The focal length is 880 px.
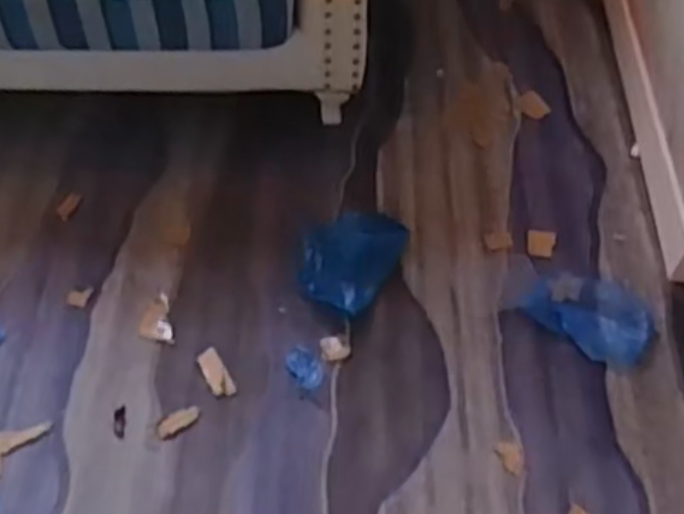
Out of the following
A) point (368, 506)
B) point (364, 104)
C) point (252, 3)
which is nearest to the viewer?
point (368, 506)

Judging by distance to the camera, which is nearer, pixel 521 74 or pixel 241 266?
pixel 241 266

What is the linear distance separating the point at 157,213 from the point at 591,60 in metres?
0.960

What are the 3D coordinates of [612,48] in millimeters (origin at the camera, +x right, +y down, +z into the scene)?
(578, -444, 1876)

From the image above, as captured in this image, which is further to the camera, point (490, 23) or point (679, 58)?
point (490, 23)

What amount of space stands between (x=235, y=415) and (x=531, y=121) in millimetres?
855

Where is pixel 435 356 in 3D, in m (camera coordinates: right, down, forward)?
(0.157, 0.166, 1.475)

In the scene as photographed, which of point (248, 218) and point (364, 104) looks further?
point (364, 104)

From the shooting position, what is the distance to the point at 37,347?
1474mm

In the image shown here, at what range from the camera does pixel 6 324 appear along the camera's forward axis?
4.944ft

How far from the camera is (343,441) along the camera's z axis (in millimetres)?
1382

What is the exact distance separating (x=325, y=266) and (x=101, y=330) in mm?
396

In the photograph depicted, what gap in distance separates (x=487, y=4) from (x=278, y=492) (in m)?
1.199

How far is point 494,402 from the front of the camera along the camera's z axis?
141.8 cm

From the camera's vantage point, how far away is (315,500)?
132.3 cm

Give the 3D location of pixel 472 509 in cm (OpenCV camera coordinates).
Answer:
(19.5, 37.7, 131.2)

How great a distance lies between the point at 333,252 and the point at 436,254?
0.190m

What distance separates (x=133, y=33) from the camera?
1.530 metres

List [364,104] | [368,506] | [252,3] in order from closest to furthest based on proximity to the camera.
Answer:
[368,506]
[252,3]
[364,104]

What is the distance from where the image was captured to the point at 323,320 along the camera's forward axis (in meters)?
1.509

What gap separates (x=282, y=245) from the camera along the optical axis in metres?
1.580

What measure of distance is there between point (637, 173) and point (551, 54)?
14.07 inches

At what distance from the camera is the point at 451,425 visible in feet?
4.580
